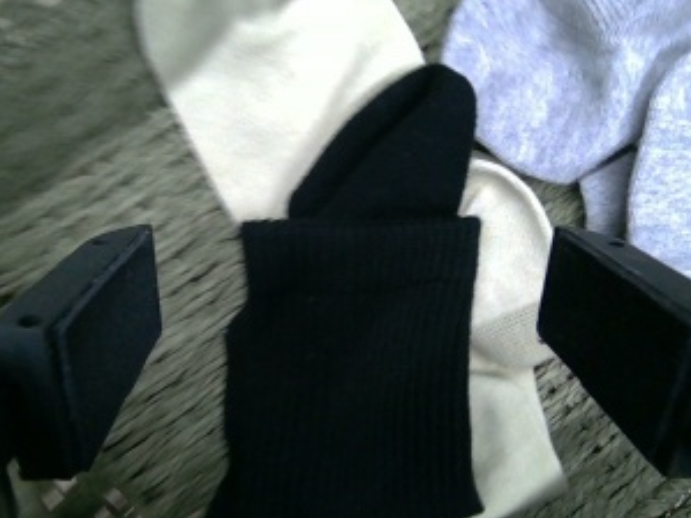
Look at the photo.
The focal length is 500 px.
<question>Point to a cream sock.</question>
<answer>[257, 82]</answer>
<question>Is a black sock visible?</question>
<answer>yes</answer>
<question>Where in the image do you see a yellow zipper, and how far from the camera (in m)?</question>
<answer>yellow zipper not visible</answer>
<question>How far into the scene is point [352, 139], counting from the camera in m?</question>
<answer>0.157</answer>
